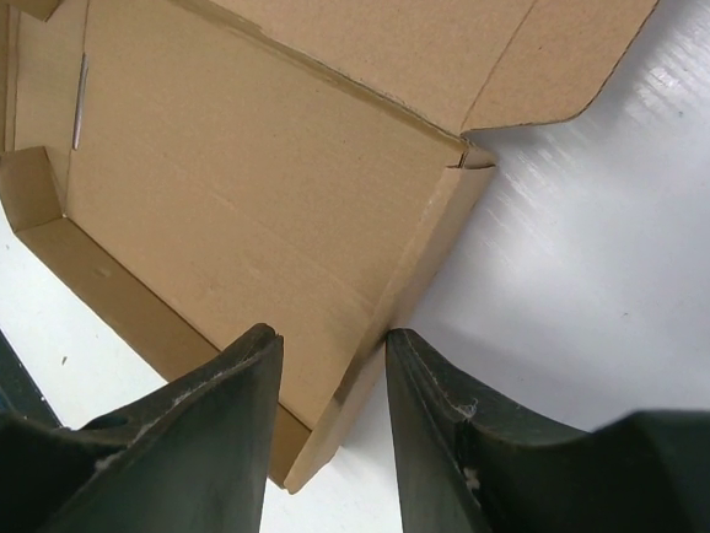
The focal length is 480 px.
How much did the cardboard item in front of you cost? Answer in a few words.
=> Can't tell from the photo.
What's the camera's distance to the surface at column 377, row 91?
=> 142 millimeters
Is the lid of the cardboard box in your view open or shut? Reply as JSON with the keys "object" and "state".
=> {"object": "cardboard box", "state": "open"}
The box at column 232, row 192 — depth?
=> 194 millimeters
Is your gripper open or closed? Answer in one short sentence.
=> My gripper is partly open, with a gap between its two dark fingers.
